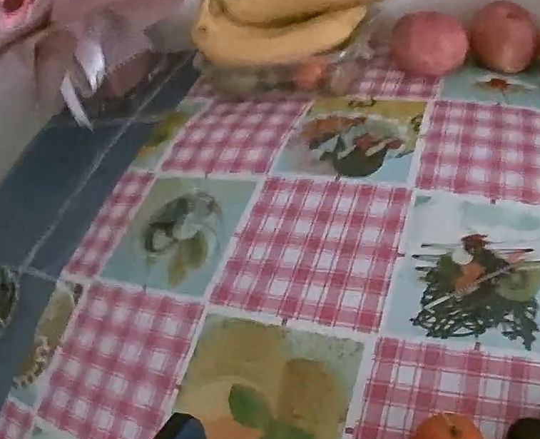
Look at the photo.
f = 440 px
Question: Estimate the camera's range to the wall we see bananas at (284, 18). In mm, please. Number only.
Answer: 431

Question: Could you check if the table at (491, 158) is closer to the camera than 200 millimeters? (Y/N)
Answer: N

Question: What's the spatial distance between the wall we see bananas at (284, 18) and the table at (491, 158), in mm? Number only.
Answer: 258

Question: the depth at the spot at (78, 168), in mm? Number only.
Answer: 488

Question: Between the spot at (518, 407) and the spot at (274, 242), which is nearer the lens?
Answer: spot at (518, 407)

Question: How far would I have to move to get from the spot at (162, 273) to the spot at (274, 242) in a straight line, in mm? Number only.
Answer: 93

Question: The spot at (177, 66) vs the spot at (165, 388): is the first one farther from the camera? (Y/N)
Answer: Y

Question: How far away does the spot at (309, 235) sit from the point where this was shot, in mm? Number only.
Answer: 320

